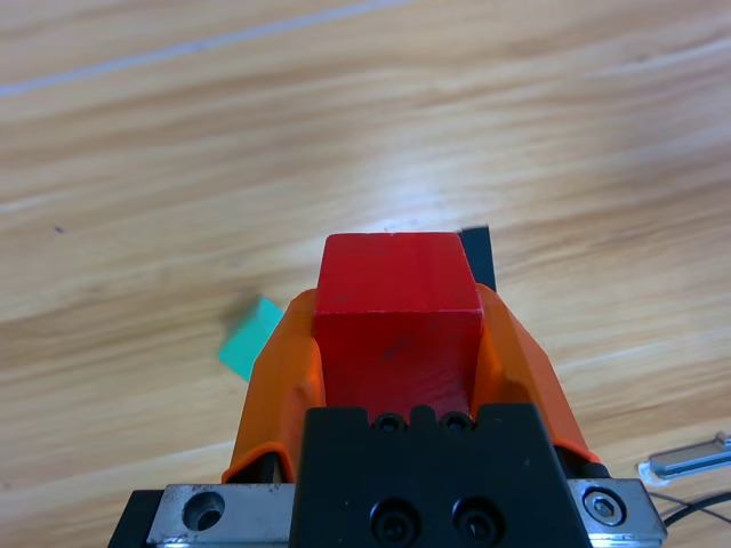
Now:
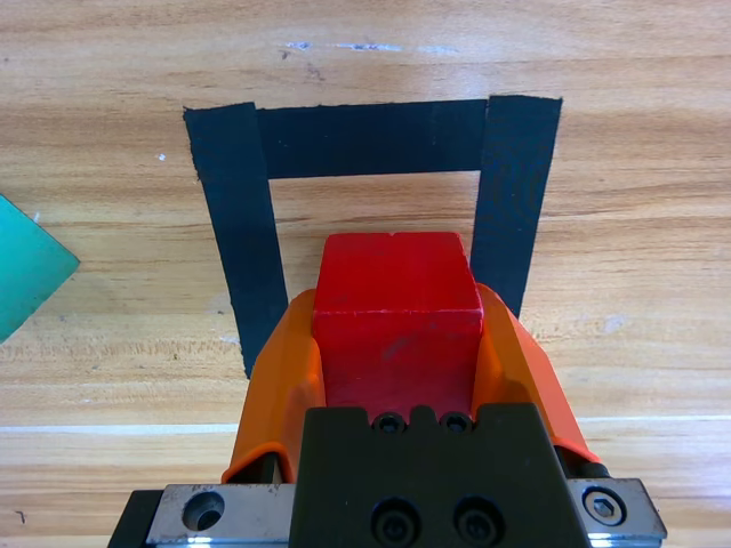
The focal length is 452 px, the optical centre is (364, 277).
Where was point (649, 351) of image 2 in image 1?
[566, 322]
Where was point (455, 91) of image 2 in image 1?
[449, 230]
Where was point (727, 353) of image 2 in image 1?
[603, 316]
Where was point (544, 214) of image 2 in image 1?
[495, 268]
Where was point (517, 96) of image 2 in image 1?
[472, 227]
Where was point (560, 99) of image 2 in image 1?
[488, 225]
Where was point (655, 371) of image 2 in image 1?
[574, 333]
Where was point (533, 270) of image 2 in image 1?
[499, 293]
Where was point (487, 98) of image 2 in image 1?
[461, 230]
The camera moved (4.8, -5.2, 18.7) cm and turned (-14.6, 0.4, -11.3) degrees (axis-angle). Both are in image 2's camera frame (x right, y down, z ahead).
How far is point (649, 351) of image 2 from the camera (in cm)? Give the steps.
Same point in image 1: (566, 322)
Lens distortion: small
With the camera's turn undone = (566, 322) rotated by (14.6, -0.4, 11.3) degrees = (560, 245)
Shift in y = 245 - 351 = -106 px
Pixels from centre = 245 - 277 = -32 px
Depth = (focal length * move down - pixels from centre * move ahead) / shift = (452 * (-5.2) - (-32) * 18.7) / (-106) = (-2350.4 - (-598.4)) / (-106) = -1752 / (-106) = 16.5 cm
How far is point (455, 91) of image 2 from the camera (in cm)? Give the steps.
Same point in image 1: (449, 230)
Lens distortion: small
With the camera's turn undone = (449, 230) rotated by (14.6, -0.4, 11.3) degrees = (470, 128)
Shift in y = 128 - 91 = 37 px
Pixels from centre = 128 - 277 = -149 px
Depth = (focal length * move down - pixels from centre * move ahead) / shift = (452 * (-5.2) - (-149) * 18.7) / 37 = (-2350.4 - (-2786.3)) / 37 = 435.9 / 37 = 11.8 cm
